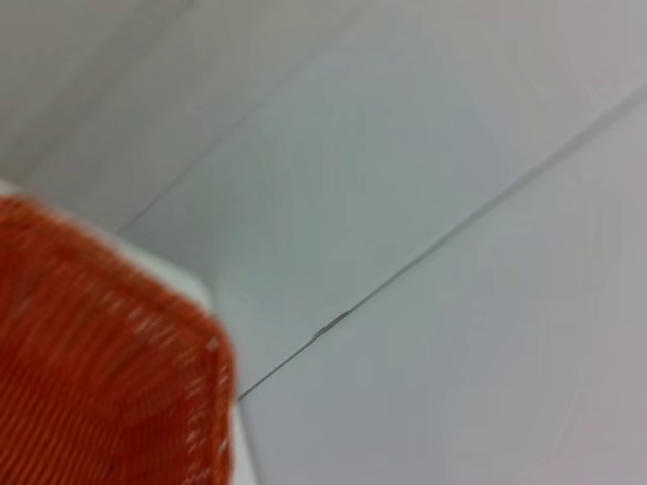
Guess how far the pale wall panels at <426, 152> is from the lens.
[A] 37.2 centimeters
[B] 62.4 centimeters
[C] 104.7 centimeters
B
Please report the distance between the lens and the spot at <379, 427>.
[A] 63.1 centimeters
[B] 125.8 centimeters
A
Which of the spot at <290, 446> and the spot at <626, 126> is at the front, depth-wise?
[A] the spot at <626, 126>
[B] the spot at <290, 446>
A
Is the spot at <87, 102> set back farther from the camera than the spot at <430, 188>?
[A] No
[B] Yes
B
